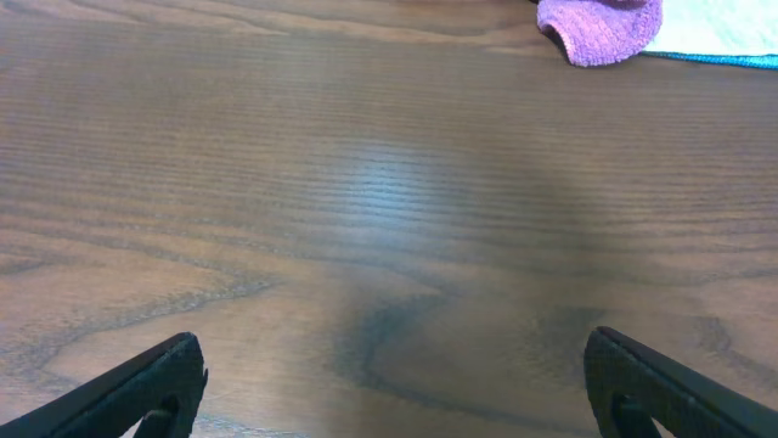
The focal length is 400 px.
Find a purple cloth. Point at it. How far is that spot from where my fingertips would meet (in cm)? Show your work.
Where the fingertips would meet: pixel (384, 362), depth ≈ 9.5 cm
Purple cloth: pixel (605, 29), depth ≈ 25.9 cm
Ahead = object depth - fingertip depth = 25.9 - 9.5 = 16.4 cm
Right of the fingertips ≈ 14.7 cm
Down from the fingertips ≈ -15.9 cm
Total distance = √(ahead² + right² + down²) = √(16.4² + 14.7² + (-15.9)²) = 27.2 cm
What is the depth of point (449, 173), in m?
0.226
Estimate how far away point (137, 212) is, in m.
0.207
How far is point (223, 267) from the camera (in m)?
0.194
